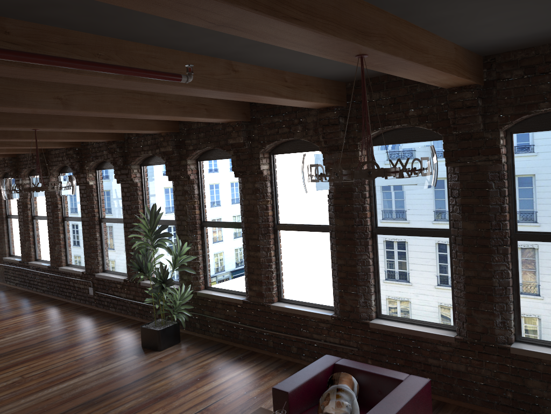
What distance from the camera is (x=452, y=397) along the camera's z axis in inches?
190

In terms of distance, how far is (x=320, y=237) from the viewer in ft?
19.5

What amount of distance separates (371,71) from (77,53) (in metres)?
2.88

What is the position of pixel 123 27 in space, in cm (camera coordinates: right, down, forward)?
(-93, -96, 290)

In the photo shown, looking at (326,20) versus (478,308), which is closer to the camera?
(326,20)

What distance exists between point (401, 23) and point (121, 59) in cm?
185

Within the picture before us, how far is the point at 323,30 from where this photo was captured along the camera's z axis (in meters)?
2.37

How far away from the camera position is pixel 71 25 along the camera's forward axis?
9.23 ft

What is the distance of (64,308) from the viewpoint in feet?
30.9

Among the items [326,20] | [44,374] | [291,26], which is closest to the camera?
[291,26]

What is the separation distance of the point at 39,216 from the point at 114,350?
5.32 meters

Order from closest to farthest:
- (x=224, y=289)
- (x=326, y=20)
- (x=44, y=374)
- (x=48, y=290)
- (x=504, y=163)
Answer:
(x=326, y=20) → (x=504, y=163) → (x=44, y=374) → (x=224, y=289) → (x=48, y=290)

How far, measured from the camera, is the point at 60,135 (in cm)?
730

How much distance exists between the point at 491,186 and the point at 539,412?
2082mm

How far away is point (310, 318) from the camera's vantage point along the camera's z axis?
592cm

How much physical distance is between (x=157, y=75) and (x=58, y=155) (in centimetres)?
799

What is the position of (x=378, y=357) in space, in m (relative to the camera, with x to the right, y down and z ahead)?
(1.15, 1.93, 5.34)

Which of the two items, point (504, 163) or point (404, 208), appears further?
point (404, 208)

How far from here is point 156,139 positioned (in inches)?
299

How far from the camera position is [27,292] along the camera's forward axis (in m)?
11.0

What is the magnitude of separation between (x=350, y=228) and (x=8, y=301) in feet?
27.4

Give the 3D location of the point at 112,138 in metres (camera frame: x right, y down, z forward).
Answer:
(-2.73, -0.78, 7.99)

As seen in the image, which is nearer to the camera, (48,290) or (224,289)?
(224,289)
